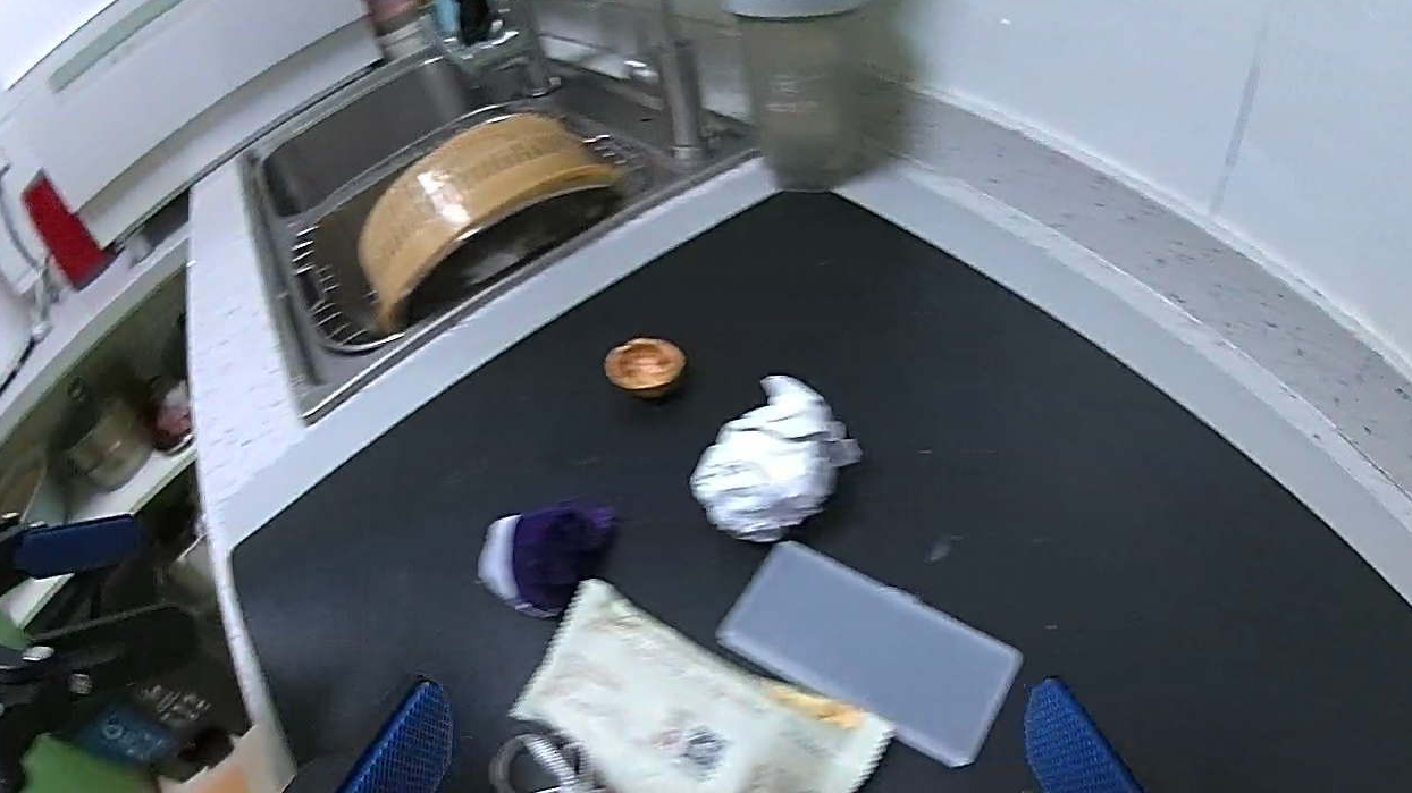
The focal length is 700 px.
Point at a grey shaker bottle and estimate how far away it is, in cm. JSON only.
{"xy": [807, 74], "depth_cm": 37.0}
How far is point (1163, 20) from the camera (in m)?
0.249
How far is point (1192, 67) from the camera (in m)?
0.255
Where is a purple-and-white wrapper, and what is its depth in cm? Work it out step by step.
Location: (546, 556)
Opposite edges: (526, 614), (561, 503)
Span in the image = √((561 - 526)² + (614 - 503)²) = 116 px
Physical span ≈ 4.9 cm
Depth = focal length · physical span / span in the image = 700 · 4.9 / 116 = 29.6 cm
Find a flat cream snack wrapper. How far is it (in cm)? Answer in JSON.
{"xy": [699, 732], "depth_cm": 22.8}
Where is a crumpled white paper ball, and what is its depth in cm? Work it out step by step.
Location: (767, 460)
Opposite edges: (718, 529), (828, 404)
Span in the image = √((828 - 718)² + (529 - 404)²) = 167 px
Physical span ≈ 6.7 cm
Depth = focal length · physical span / span in the image = 700 · 6.7 / 167 = 28.1 cm
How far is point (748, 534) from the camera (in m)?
0.282
